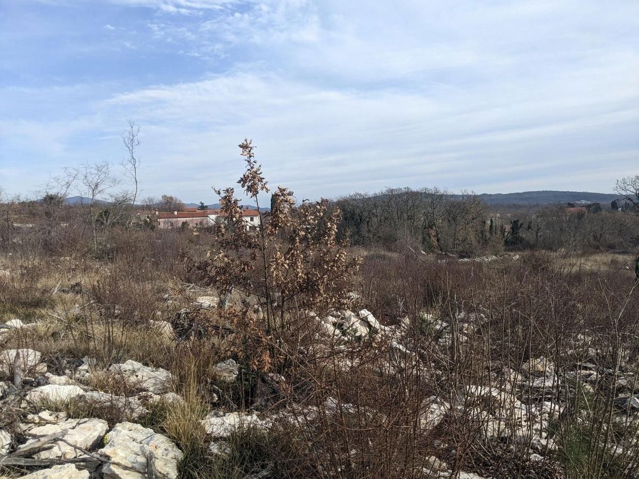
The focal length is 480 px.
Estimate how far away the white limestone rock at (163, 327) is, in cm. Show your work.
Endpoints: (149, 320), (174, 335)
Actual size ≈ 38.2 cm
Size in pixels = √((174 - 149)² + (335 - 320)²) = 29 px
Distance from the camera = focal length · actual size / size in pixels = 480 · 38.2 / 29 = 632.3 cm
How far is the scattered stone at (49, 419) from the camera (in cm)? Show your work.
Endpoints: (26, 421), (67, 414)
Actual size ≈ 33.5 cm
Size in pixels = √((67 - 26)² + (421 - 414)²) = 42 px
Distance from the camera = focal length · actual size / size in pixels = 480 · 33.5 / 42 = 382.9 cm
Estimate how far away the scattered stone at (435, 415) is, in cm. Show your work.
Endpoints: (440, 398), (420, 429)
Actual size ≈ 22.4 cm
Size in pixels = √((440 - 420)² + (429 - 398)²) = 37 px
Distance from the camera = focal length · actual size / size in pixels = 480 · 22.4 / 37 = 290.6 cm
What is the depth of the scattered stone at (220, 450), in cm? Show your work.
Endpoints: (207, 449), (231, 449)
Actual size ≈ 17.7 cm
Size in pixels = 231 - 207 = 24 px
Distance from the camera = focal length · actual size / size in pixels = 480 · 17.7 / 24 = 354.0 cm
